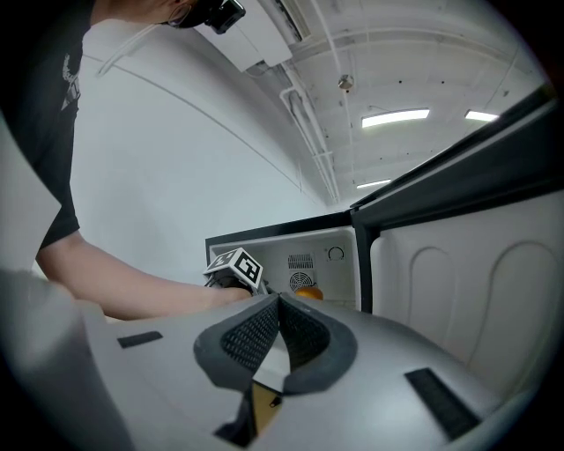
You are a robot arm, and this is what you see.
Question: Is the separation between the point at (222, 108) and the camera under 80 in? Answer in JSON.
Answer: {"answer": true}

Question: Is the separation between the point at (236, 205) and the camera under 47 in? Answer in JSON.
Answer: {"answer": true}

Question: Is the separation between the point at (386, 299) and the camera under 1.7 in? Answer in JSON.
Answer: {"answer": false}

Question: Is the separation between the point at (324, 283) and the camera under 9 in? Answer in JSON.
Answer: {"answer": false}

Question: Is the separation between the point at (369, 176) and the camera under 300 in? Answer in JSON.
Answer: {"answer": true}

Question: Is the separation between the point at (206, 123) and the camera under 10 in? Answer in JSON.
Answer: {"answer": false}

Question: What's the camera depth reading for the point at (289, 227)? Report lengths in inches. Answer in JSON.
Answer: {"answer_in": 8.8}

